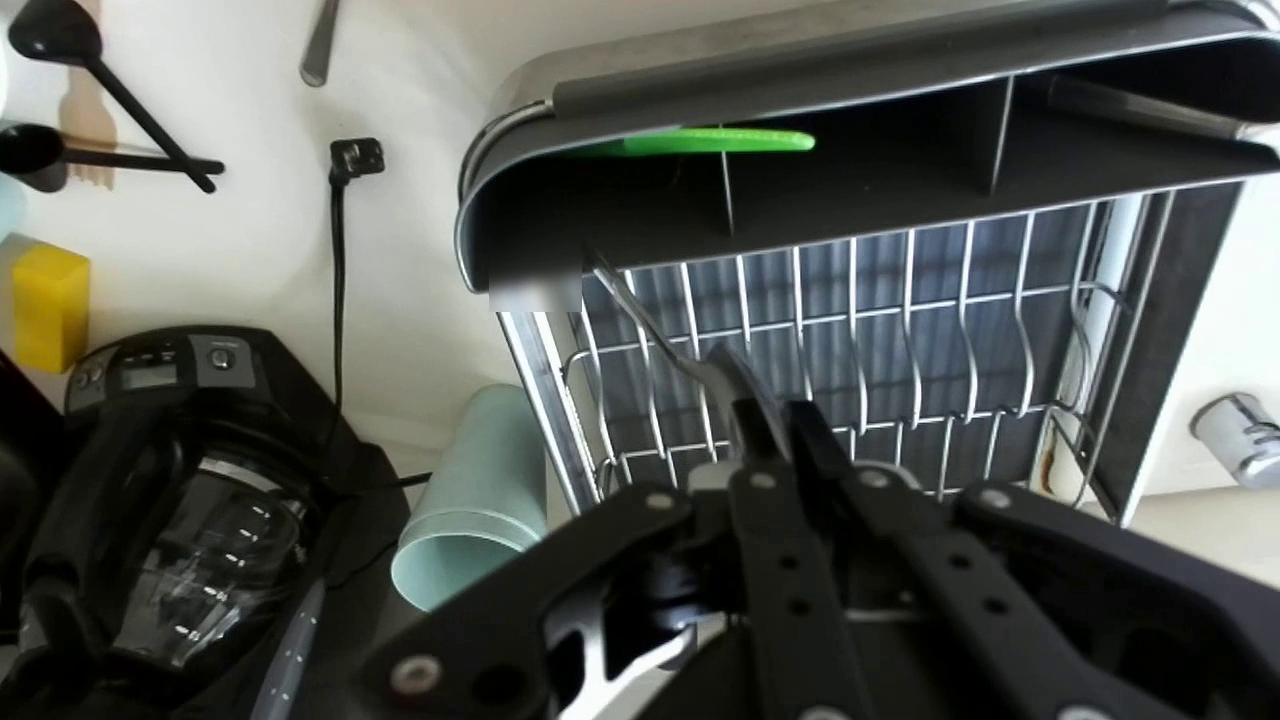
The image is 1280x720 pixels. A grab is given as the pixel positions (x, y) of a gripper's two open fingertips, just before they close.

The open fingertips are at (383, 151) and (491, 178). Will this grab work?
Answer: No

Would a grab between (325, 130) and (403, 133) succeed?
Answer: Yes

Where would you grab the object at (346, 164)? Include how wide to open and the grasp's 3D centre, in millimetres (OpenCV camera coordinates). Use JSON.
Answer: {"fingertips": [[329, 114], [403, 173]], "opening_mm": 47, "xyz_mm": [-153, -121, 402]}

